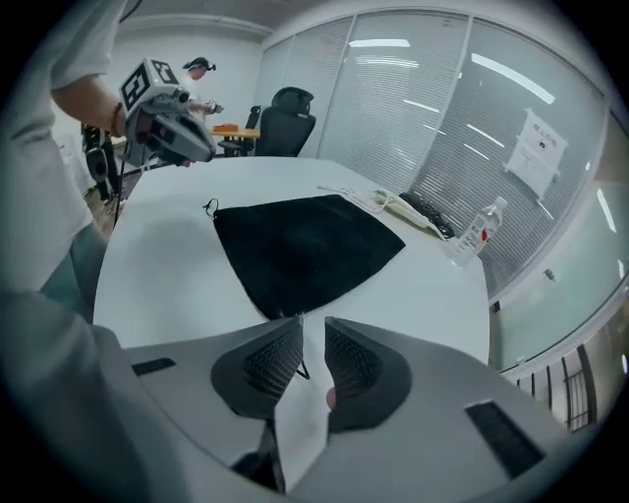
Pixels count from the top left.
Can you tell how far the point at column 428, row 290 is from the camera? 24.2 cm.
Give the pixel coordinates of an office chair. column 289, row 117
